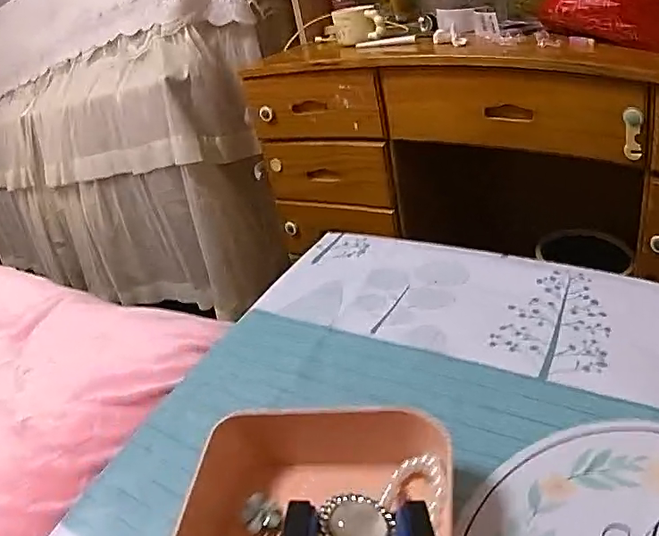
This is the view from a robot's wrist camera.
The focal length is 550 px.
What depth does the camera see pixel column 533, row 113 at (metres)? 0.88 m
In this picture, how far from the camera is pixel column 69, row 355 (metres)? 0.69 m
Say the depth of pixel column 494, row 143. In metres, please. 0.95 m
Based on this photo, what's the distance between pixel column 183, row 515 and pixel column 32, row 336 (metres)? 0.66 m
Tell me the distance from the viewpoint to pixel column 183, row 515. In metres, please. 0.23 m
Does pixel column 32, row 336 sit beyond the 0.5 m mark from the camera? Yes
Tell me the distance from the viewpoint to pixel column 68, row 4. In metres, please. 1.48 m
